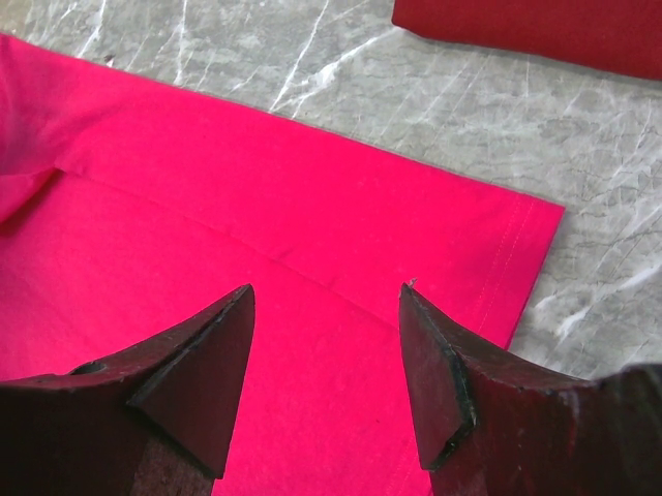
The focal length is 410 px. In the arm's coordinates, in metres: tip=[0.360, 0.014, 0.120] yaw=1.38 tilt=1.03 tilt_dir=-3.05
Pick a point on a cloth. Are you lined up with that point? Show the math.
Cloth: at (155, 196)
Spot straight below the gripper: (405, 291)
Offset right in the picture ~ -0.209 m
Offset up in the picture ~ 0.075 m
Picture right, in the arm's axes = (cos(yaw), sin(yaw)) = (cos(1.38), sin(1.38)) = (0.190, 0.982)
Picture up, in the arm's axes = (-sin(yaw), cos(yaw)) = (-0.982, 0.190)
Move = offset right * picture right + offset up * picture up = -0.209 * (0.190, 0.982) + 0.075 * (-0.982, 0.190) = (-0.113, -0.191) m
Target = tip + move = (0.360, 0.014) + (-0.113, -0.191) = (0.247, -0.177) m
Distance to move = sqrt((-0.113)**2 + (-0.191)**2) = 0.222 m
Lined up (within 0.02 m)? 0.222 >= 0.02, so no
